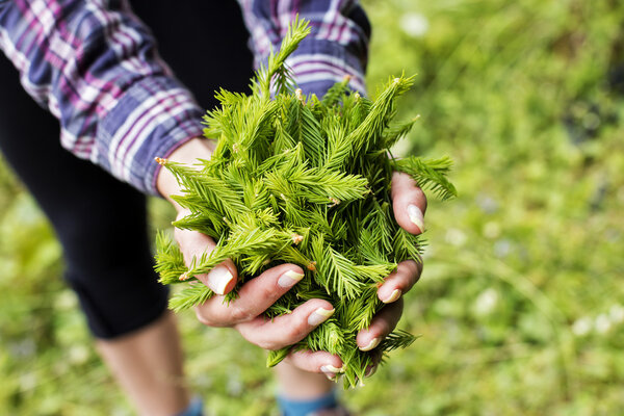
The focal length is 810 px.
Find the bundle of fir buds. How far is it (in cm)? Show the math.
Pixel: (303, 203)
Opposite edges: (293, 22), (346, 384)
Apparent size = sqrt((346 - 293)**2 + (384 - 22)**2) = 366 px
Physical size ~ 23.0 cm
Distance from the camera = focal length * physical size / apparent size = 810 * 23.0 / 366 = 50.9 cm
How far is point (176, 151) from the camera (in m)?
0.559
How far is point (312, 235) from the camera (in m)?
0.503
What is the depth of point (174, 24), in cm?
71.8
